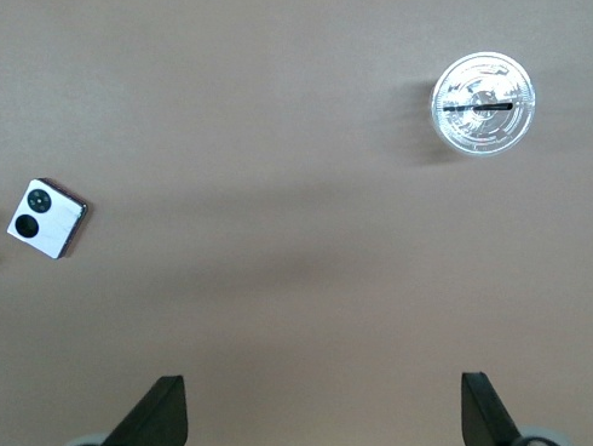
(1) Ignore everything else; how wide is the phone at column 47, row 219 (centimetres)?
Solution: 7.8 centimetres
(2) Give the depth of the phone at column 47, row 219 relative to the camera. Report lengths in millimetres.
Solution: 602 millimetres
